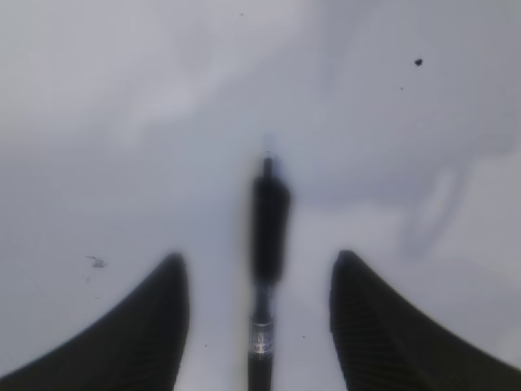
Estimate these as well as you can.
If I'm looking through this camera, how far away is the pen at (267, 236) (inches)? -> 7
